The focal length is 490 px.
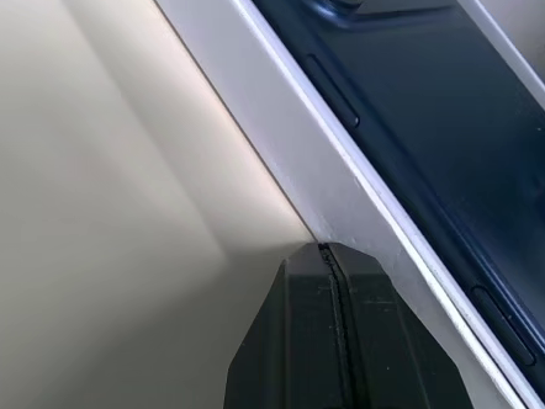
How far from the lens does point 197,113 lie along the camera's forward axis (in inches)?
4.35

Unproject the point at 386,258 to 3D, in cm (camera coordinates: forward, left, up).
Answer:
(8.8, -2.1, -1.0)

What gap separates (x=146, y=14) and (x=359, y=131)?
64 mm

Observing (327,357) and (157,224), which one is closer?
(327,357)

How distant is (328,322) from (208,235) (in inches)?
1.72

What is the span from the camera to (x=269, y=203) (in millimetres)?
107

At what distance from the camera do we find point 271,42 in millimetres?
94

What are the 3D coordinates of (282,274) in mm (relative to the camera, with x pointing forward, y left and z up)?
(78, -2, -11)

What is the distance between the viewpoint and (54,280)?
0.278 ft

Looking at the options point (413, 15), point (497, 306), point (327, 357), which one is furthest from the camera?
point (413, 15)

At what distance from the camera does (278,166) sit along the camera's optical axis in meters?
0.10

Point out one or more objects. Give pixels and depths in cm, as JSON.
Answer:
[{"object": "white box", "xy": [292, 154], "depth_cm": 9.8}]

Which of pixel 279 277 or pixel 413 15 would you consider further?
pixel 413 15

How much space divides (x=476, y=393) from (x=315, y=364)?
3.7 cm

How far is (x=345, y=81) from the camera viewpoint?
95 mm

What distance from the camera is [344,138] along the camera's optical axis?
0.09 m

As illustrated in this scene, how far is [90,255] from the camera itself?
8.9cm
